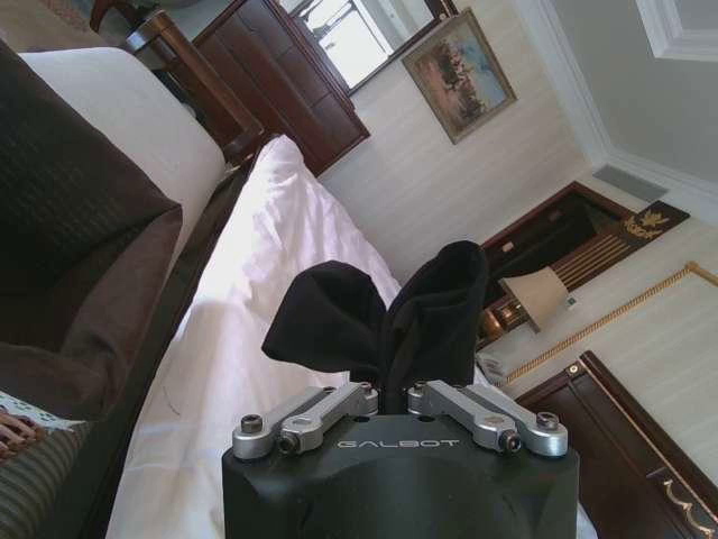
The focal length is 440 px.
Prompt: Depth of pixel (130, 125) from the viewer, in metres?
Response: 1.055 metres

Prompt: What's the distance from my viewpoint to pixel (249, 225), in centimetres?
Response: 81.3 centimetres

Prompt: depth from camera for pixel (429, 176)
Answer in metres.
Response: 3.789 metres

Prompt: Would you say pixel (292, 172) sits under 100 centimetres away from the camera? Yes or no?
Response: No

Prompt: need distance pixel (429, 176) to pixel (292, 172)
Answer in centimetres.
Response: 260.1 centimetres

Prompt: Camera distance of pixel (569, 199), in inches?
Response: 152.6 inches

